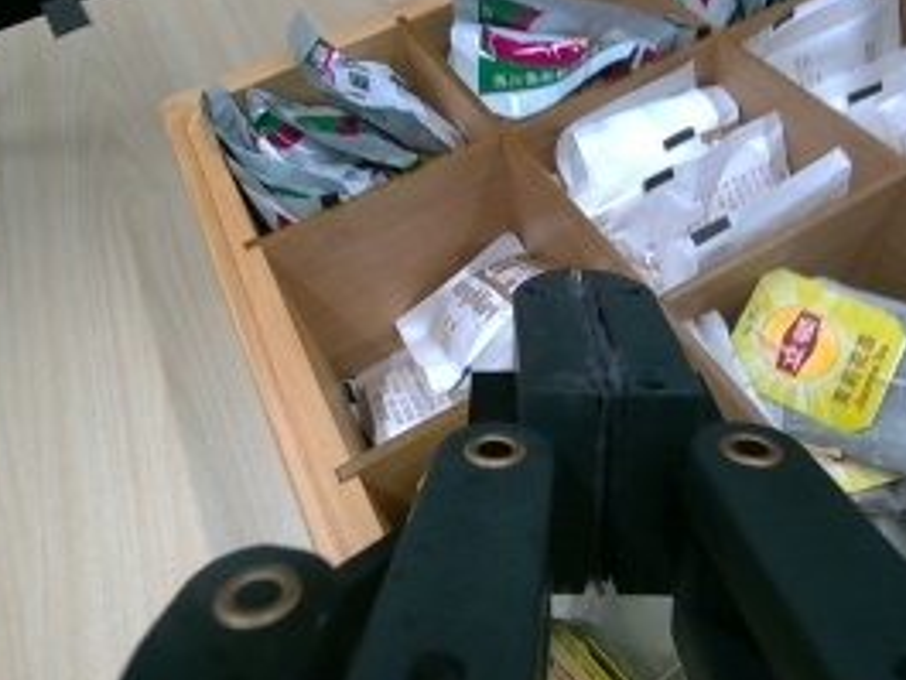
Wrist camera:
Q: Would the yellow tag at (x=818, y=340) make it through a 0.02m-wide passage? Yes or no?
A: no
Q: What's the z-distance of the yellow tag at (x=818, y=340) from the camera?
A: 15.6cm
